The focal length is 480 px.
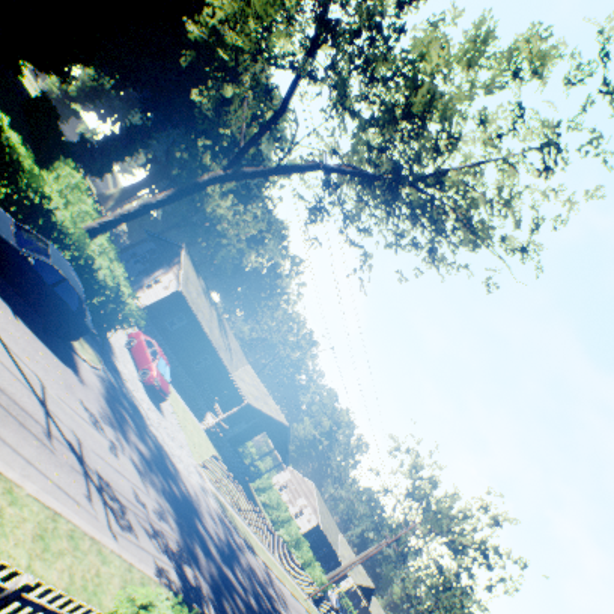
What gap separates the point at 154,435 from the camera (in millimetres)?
21427

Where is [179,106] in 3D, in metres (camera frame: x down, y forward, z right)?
(-21.73, 58.43, -14.02)

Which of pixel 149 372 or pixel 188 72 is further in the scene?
pixel 188 72

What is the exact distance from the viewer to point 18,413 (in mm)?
10526

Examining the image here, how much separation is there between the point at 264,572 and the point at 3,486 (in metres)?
23.8

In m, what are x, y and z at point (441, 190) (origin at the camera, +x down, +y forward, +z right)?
(-5.15, 22.82, 6.23)

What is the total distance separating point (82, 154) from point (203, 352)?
140 ft

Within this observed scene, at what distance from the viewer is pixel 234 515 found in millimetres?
28821

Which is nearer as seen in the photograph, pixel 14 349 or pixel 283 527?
pixel 14 349

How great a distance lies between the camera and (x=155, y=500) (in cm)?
1587

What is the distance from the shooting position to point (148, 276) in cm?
4256

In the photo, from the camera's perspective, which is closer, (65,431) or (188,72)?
(65,431)

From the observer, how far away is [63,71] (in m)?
47.3

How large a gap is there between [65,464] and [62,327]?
20.0 feet

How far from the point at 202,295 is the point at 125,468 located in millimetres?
29506

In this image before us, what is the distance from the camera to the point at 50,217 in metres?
18.6

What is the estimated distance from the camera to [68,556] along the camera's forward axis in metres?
8.49

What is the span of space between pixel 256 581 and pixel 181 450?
8.01 m

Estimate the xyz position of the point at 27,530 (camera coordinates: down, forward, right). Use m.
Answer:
(3.79, 7.85, -4.67)

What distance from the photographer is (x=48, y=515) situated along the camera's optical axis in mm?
8766

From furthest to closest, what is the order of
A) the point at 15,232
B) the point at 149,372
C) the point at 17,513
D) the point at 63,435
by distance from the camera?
the point at 149,372 → the point at 15,232 → the point at 63,435 → the point at 17,513

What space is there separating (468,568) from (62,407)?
156 feet

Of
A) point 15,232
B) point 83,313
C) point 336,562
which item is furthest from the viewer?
point 336,562
